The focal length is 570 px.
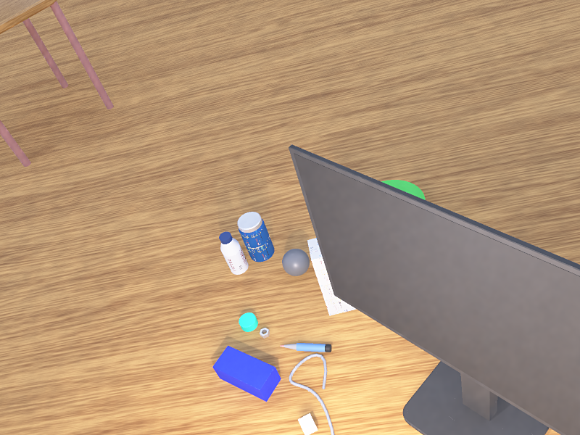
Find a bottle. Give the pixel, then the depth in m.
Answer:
(233, 254), 1.373 m

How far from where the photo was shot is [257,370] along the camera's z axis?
3.794 ft

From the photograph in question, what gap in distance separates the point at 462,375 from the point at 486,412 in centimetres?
9.1

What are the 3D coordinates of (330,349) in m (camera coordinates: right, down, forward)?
(0.085, 0.278, 1.194)

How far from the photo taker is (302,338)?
4.081 ft

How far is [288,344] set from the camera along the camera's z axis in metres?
1.228

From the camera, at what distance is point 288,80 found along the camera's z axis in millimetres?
2029

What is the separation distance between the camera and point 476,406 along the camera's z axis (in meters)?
1.012

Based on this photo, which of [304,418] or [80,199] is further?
[80,199]

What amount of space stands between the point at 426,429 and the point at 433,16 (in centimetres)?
158.8

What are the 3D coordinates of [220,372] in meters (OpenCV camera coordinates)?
(-0.147, 0.325, 1.187)

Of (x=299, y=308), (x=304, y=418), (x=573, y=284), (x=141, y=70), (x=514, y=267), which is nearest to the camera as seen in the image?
(x=573, y=284)

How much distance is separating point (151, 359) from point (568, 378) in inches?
35.30

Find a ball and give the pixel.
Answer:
(296, 262)

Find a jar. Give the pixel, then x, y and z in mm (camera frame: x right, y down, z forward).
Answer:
(255,236), at (-83, 46, 1366)

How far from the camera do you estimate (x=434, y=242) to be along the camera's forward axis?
752 mm

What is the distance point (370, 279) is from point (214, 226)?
70.9 centimetres

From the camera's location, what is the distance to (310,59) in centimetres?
210.0

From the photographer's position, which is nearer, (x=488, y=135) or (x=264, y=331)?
(x=264, y=331)

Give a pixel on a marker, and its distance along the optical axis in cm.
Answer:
[309, 347], 120.6 cm

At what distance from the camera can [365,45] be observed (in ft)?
6.806
